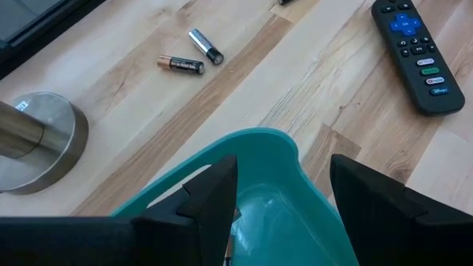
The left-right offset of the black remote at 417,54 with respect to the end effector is 14 cm right.
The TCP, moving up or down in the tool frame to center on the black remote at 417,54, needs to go 4 cm up.
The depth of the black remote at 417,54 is 24 cm.
